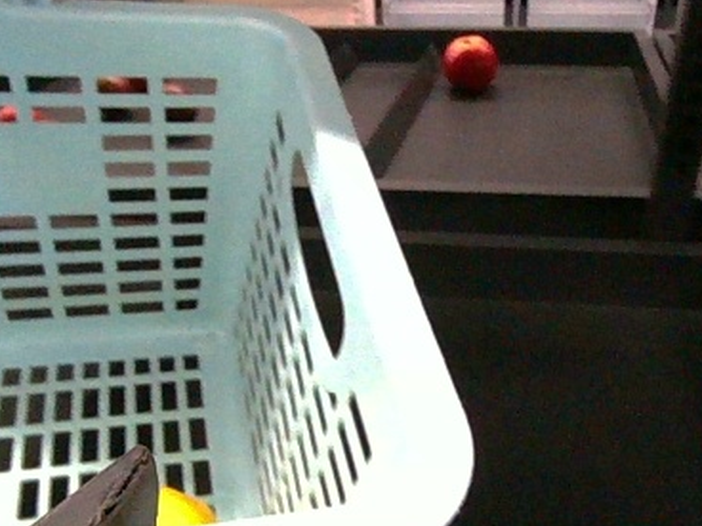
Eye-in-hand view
At what distance from the camera does the lone apple appear? Use feet.
4

More than 0.6 feet wide: is that true of the lone apple? Yes or no?
No

